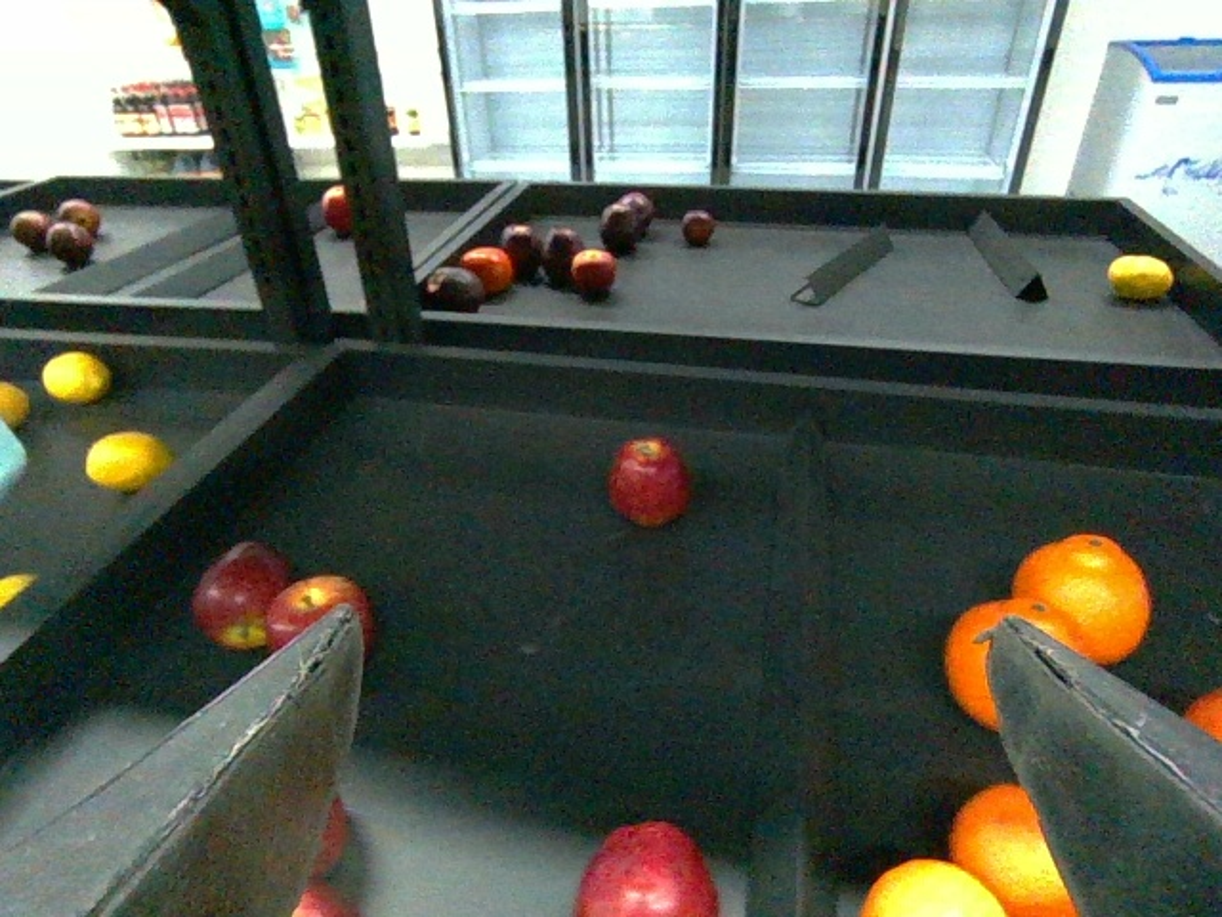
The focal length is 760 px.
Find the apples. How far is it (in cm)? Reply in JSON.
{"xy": [650, 480], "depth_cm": 73.1}
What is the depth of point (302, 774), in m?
0.082
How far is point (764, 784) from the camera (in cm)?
49.5
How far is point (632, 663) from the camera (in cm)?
61.8
